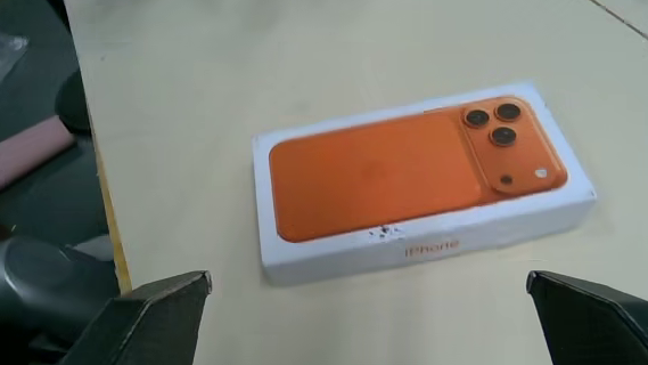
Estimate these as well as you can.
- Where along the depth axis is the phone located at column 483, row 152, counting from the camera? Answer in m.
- The depth is 0.234 meters.
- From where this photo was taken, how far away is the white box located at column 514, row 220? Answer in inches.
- Around 8.7 inches.
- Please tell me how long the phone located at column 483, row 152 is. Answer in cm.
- close to 14.7 centimeters
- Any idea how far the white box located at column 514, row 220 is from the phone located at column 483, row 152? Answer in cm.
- Around 4.0 centimeters.
